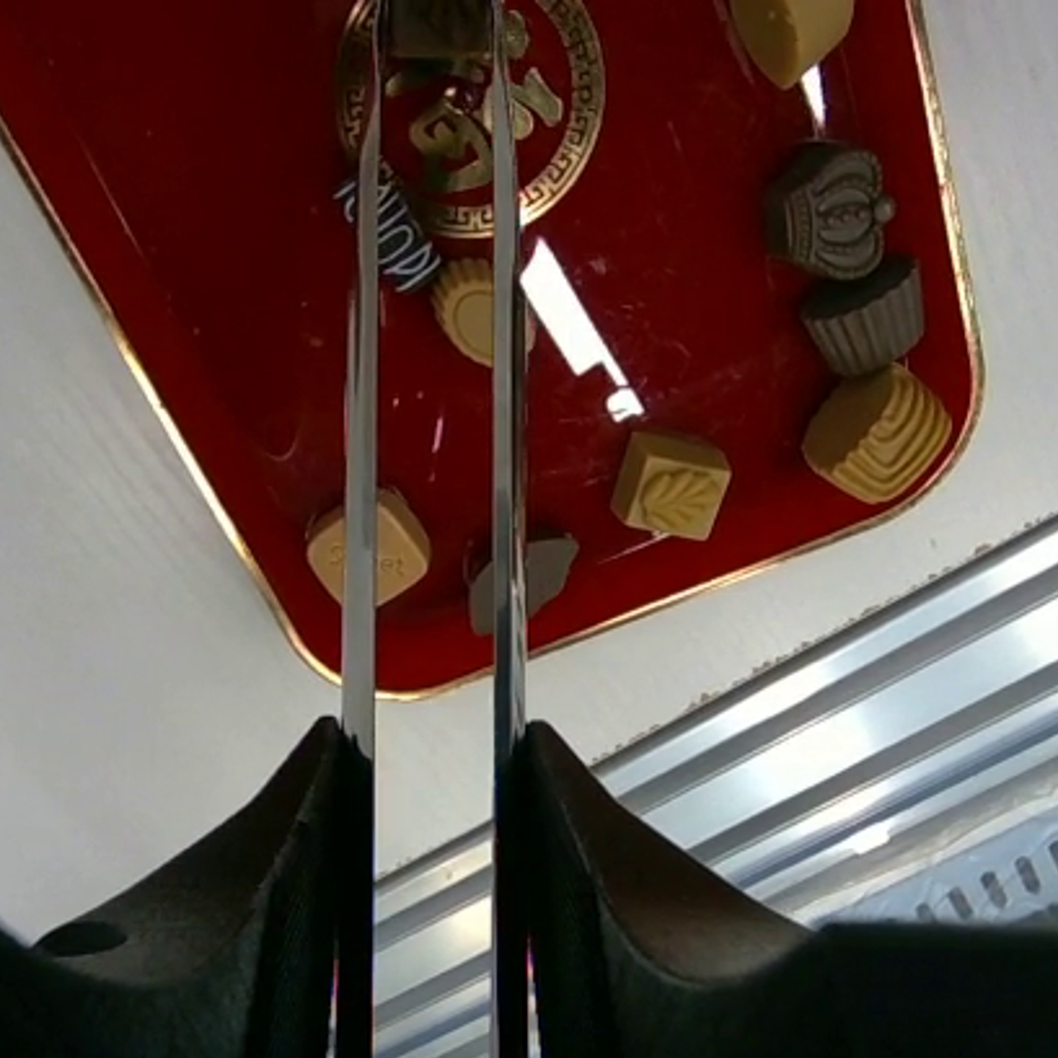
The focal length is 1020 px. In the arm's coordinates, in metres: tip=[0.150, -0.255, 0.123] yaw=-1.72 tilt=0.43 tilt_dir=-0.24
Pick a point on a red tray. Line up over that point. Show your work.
Red tray: pixel (174, 130)
Where the gripper would land: (415, 511)
Gap right in the picture ≈ -0.049 m
Gap up in the picture ≈ 0.083 m
Picture right, in the arm's axes = (cos(yaw), sin(yaw)) = (cos(-1.72), sin(-1.72)) = (-0.149, -0.989)
Picture up, in the arm's axes = (-sin(yaw), cos(yaw)) = (0.989, -0.149)
Move = gap right * picture right + gap up * picture up = -0.049 * (-0.149, -0.989) + 0.083 * (0.989, -0.149) = (0.089, 0.036) m
Target = tip + move = (0.150, -0.255) + (0.089, 0.036) = (0.239, -0.219) m
Length of the move = sqrt(0.089^2 + 0.036^2) = 0.096 m
Lined up already (within 0.02 m)? 0.096 >= 0.02, so no
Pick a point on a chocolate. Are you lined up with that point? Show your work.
Chocolate: pixel (829, 208)
Where the gripper would land: (415, 511)
Gap right in the picture ≈ 0.085 m
Gap up in the picture ≈ 0.069 m
Picture right, in the arm's axes = (cos(yaw), sin(yaw)) = (cos(-1.72), sin(-1.72)) = (-0.149, -0.989)
Picture up, in the arm's axes = (-sin(yaw), cos(yaw)) = (0.989, -0.149)
Move = gap right * picture right + gap up * picture up = 0.085 * (-0.149, -0.989) + 0.069 * (0.989, -0.149) = (0.056, -0.094) m
Target = tip + move = (0.150, -0.255) + (0.056, -0.094) = (0.206, -0.349) m
Length of the move = sqrt(0.056^2 + (-0.094)^2) = 0.109 m
Lined up (within 0.02 m)? 0.109 >= 0.02, so no
